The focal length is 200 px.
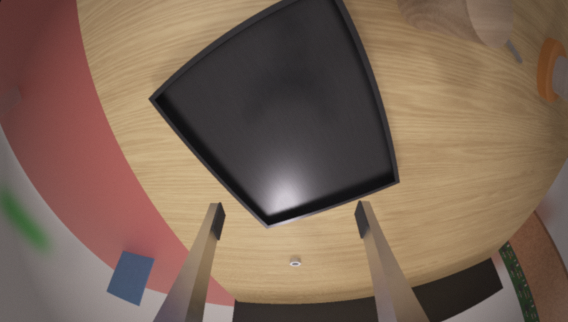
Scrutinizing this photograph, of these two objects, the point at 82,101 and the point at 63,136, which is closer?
the point at 82,101

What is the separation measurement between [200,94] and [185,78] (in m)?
0.018

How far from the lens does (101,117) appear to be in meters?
0.944

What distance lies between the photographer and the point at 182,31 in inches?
4.52

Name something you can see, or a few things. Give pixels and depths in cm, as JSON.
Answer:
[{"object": "nut", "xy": [295, 261], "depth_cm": 29.4}, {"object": "tray", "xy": [285, 111], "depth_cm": 15.2}]

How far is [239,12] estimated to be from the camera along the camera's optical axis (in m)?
0.110

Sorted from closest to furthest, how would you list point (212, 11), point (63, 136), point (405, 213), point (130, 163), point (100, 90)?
point (212, 11) < point (100, 90) < point (130, 163) < point (405, 213) < point (63, 136)

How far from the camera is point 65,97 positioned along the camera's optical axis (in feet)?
2.680

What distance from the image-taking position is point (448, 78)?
0.412 feet

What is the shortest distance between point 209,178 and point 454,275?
83.2 cm

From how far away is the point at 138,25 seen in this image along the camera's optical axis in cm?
10.6

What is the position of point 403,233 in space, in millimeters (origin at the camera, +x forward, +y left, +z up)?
(264, -184, -111)

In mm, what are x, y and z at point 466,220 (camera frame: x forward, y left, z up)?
(256, -333, -106)

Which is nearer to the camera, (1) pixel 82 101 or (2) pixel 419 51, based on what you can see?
(2) pixel 419 51

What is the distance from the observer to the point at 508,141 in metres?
0.154

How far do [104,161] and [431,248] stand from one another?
192.6 cm

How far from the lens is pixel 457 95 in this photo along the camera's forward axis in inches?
5.25

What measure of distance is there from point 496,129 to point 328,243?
0.276 m
